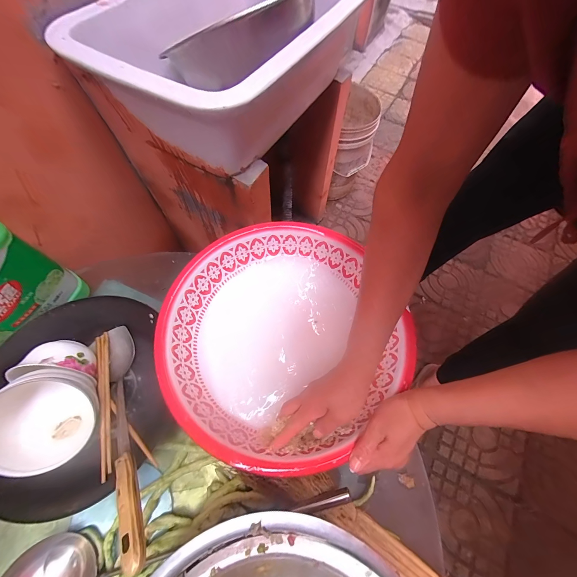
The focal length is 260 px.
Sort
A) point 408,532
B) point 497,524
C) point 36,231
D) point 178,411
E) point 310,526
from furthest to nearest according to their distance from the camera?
point 497,524 → point 36,231 → point 408,532 → point 178,411 → point 310,526

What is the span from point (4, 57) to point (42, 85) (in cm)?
5.5

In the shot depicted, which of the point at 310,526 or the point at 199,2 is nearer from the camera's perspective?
the point at 310,526

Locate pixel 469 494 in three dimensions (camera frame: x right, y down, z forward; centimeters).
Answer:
(54.8, 62.3, 79.7)

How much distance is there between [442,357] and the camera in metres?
0.95

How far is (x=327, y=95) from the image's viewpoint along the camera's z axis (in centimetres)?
79.3

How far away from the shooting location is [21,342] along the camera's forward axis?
44.6 cm

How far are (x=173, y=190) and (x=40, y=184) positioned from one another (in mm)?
261

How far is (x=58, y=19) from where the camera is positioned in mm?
430

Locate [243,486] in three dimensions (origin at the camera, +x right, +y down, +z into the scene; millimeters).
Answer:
(-68, 302, 401)

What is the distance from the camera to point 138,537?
0.29 m

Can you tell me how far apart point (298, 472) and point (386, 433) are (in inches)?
4.71

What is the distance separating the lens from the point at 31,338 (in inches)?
17.83

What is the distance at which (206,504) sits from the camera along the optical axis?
1.275ft

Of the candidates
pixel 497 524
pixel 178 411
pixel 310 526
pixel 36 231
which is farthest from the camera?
pixel 497 524

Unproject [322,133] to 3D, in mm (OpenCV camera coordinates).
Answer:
(115, -531, 905)

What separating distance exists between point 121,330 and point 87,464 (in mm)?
214

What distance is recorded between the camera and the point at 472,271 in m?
1.12

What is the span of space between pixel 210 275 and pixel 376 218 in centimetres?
30.6

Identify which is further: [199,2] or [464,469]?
[464,469]

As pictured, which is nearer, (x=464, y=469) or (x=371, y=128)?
(x=464, y=469)

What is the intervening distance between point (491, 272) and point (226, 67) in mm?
1187

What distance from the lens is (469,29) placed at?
6.81 inches
